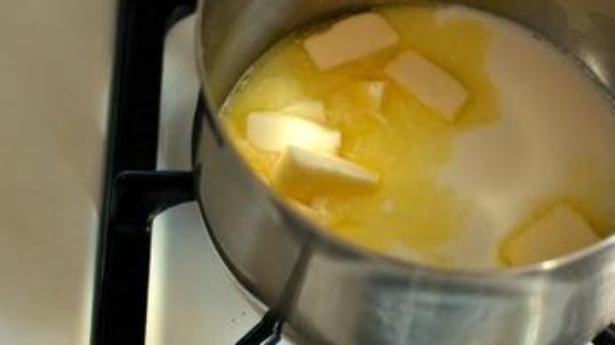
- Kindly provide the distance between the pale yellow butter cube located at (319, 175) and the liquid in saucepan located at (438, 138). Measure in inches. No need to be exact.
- Going straight from the pale yellow butter cube located at (319, 175) to the liquid in saucepan located at (438, 138) covers 2 in.
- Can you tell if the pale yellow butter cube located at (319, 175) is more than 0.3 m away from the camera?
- yes
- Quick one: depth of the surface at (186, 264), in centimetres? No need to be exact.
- Measured from the camera, the surface at (186, 264) is 60 cm away.
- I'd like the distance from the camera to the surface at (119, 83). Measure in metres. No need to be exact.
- Measured from the camera, the surface at (119, 83) is 0.62 m away.
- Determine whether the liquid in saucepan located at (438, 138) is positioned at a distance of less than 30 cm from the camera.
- no
